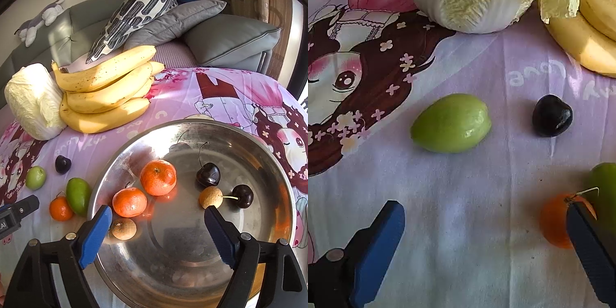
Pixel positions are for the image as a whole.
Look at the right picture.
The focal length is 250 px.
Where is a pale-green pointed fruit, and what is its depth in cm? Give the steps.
Pixel: (450, 122)
Endpoints: (412, 139), (488, 111)
Size in the image = sqrt((488 - 412)^2 + (139 - 111)^2) = 81 px
Actual size: about 5.4 cm
Depth = focal length * actual size / size in the image = 250 * 5.4 / 81 = 16.7 cm
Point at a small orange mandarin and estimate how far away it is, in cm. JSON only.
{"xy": [551, 223], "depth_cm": 14.2}
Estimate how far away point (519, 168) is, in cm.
17.5
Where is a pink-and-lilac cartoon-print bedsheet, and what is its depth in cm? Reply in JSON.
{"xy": [469, 286], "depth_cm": 14.2}
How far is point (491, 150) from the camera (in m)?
0.179
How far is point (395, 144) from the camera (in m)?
0.176
